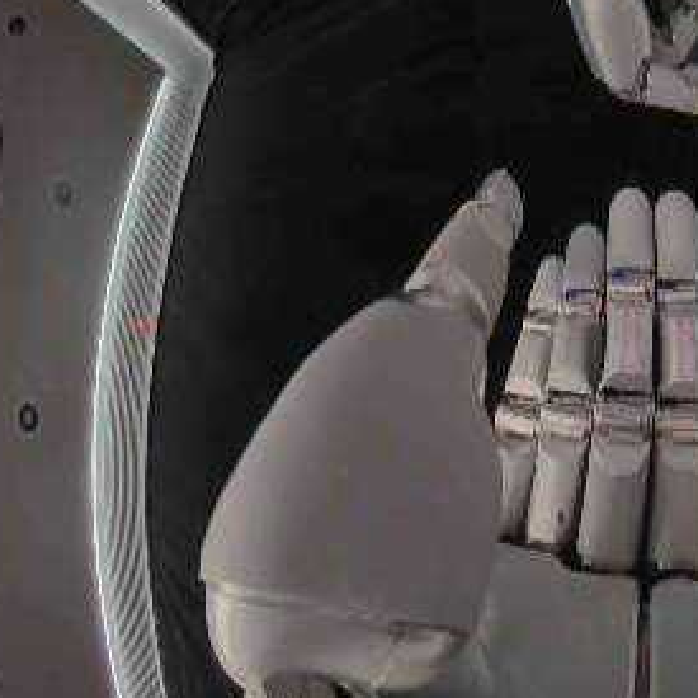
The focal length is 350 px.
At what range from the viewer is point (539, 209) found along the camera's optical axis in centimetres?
55.8

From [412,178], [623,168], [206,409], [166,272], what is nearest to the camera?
[623,168]

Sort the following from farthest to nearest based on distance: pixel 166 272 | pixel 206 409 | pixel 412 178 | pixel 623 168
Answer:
1. pixel 166 272
2. pixel 206 409
3. pixel 412 178
4. pixel 623 168

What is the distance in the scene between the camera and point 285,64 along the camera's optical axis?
1179 mm

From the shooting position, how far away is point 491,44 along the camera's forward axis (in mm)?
696

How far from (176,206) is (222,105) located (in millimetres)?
407

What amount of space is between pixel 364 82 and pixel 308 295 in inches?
20.78

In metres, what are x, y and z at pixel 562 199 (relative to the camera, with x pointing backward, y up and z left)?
(-0.533, 0.228, -0.383)

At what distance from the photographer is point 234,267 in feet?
3.47

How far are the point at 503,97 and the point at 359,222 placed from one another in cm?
41.0

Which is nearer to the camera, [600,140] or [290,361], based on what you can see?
[600,140]

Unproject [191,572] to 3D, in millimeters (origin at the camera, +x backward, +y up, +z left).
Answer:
(-920, -507, 489)

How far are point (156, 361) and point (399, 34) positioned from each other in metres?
1.22

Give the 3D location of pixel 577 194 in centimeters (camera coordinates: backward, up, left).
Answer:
(-51.6, 23.5, -40.8)

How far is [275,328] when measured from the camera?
0.90 meters

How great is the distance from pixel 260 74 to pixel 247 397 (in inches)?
41.68

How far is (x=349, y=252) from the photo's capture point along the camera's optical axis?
80.3 centimetres

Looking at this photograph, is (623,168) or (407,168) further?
(407,168)

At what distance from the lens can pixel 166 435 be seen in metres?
1.12

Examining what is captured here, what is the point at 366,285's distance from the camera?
756 mm

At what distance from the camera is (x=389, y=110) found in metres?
0.83

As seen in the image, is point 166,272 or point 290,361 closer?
point 290,361

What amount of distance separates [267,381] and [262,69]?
1064 millimetres
